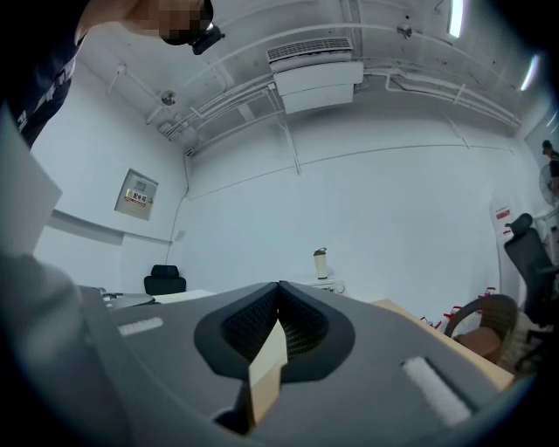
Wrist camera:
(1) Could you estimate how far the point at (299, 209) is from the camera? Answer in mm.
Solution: 1252 mm.
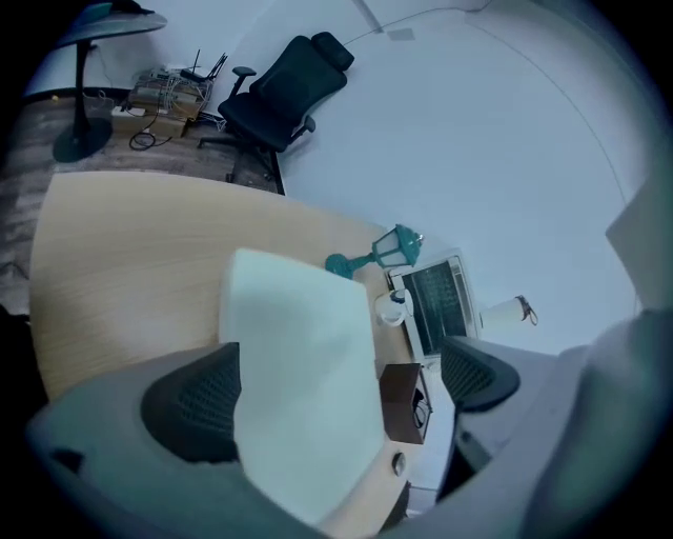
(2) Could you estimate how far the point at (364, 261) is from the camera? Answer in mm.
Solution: 345 mm.
